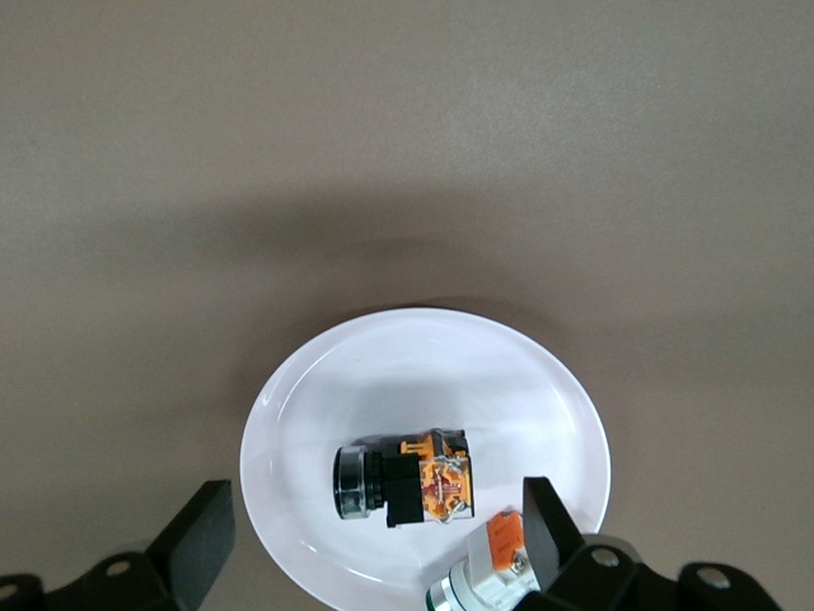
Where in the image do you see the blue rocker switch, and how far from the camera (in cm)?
This photo doesn't show any blue rocker switch.
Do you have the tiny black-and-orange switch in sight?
yes
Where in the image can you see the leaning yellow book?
I can't find the leaning yellow book in this picture.
